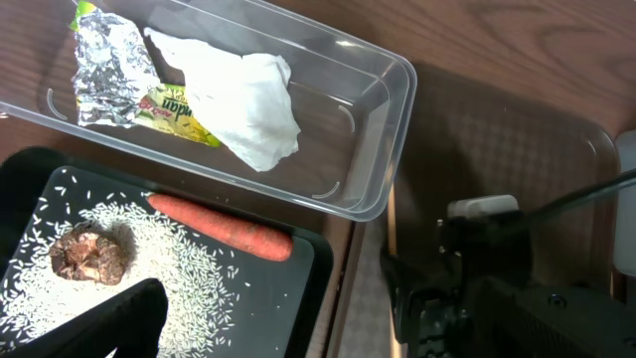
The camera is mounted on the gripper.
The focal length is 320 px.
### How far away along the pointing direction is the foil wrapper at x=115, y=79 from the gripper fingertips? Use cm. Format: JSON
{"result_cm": 22.1}

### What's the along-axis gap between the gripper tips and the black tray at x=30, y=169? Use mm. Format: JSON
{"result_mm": 169}

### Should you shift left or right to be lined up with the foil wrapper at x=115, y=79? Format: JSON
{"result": "left"}

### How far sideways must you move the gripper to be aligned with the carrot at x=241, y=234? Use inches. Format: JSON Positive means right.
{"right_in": -2.7}

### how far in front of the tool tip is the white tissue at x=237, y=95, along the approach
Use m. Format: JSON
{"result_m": 0.223}

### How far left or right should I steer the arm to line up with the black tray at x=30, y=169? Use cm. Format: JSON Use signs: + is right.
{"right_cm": -24.0}

